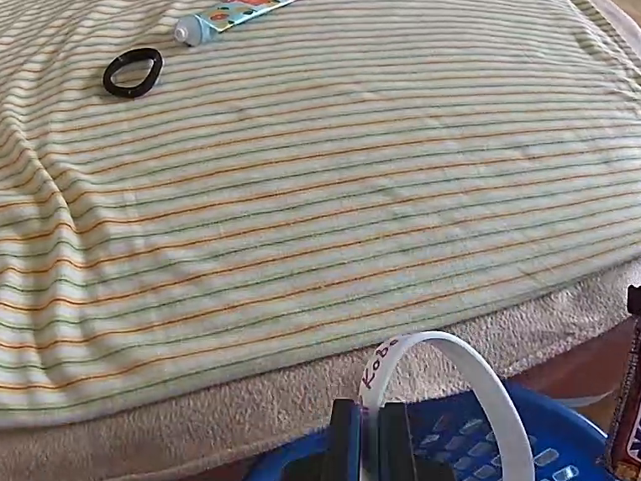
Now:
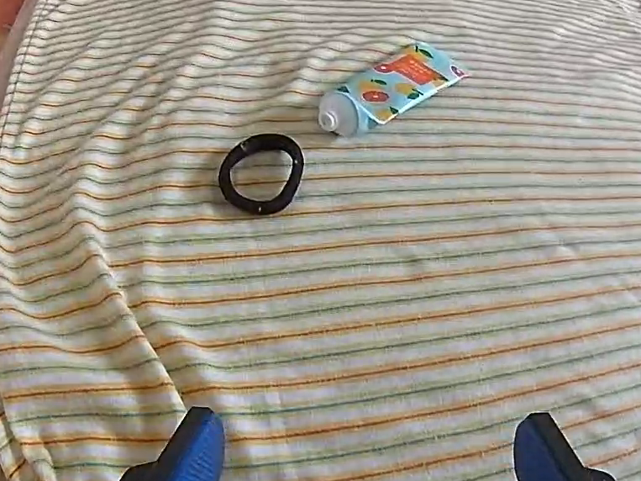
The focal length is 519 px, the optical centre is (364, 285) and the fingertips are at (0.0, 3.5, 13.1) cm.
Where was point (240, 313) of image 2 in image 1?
[112, 153]
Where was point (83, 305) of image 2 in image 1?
[6, 164]
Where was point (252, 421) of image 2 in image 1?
[114, 211]
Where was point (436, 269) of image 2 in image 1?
[255, 113]
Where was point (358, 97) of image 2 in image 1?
[204, 18]
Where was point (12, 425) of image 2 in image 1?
out of view
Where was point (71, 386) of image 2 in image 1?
out of view
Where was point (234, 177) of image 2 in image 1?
[114, 78]
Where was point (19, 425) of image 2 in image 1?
out of view
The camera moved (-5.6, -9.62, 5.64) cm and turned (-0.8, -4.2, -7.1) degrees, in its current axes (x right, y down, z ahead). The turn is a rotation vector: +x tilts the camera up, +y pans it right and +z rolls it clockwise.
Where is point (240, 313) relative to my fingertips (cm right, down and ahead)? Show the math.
Same point in image 1: (112, 153)
Lens distortion: too large to triangulate
Depth by eye ~ 18.9 cm
Right of the camera = (x - centre x) * depth / focal length = (240 - 364) * 18.9 / 519 = -4.5 cm
Down from the camera = (y - centre y) * depth / focal length = (313 - 285) * 18.9 / 519 = 1.0 cm
From the fingertips = (right, down, depth) - fingertips = (-4.5, 1.0, 18.9) - (0.0, 3.5, 13.1) = (-4.5, -2.5, 5.8) cm
Would closing now pinch that exact spot? no
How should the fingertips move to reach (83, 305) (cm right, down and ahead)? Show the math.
Same point in image 1: (6, 164)
Lens distortion: too large to triangulate
Depth by eye ~ 17.3 cm
Right of the camera ~ -10.5 cm
Down from the camera ~ 0.7 cm
From the fingertips = (right, down, depth) - fingertips = (-10.5, 0.7, 17.3) - (0.0, 3.5, 13.1) = (-10.5, -2.8, 4.2) cm
Would closing now pinch that exact spot? no
